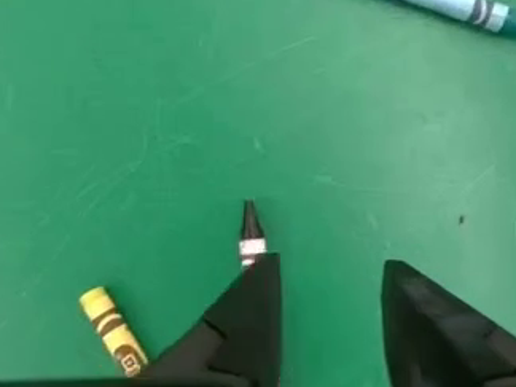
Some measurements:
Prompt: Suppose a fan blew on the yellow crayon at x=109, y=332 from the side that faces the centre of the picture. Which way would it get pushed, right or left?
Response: left

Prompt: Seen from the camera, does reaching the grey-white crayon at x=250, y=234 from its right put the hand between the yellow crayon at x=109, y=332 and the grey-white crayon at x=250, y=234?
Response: no

